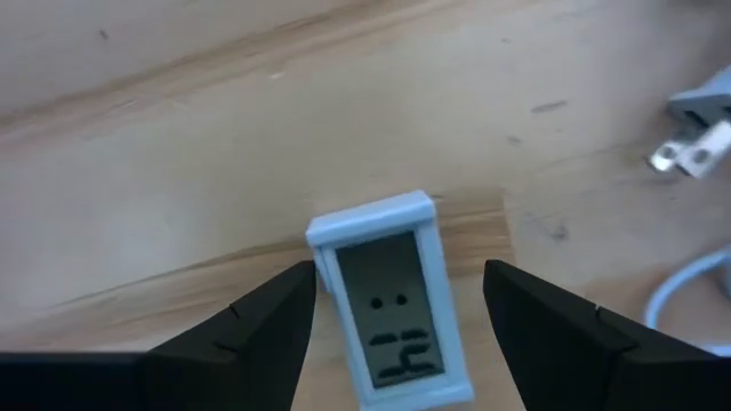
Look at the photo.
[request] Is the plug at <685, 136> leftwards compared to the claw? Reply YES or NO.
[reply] NO
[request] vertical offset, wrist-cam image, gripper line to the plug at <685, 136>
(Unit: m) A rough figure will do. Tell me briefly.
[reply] Offset is 0.04 metres up.
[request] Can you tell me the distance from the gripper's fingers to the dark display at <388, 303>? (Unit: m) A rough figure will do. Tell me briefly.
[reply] Close to 0.01 metres.
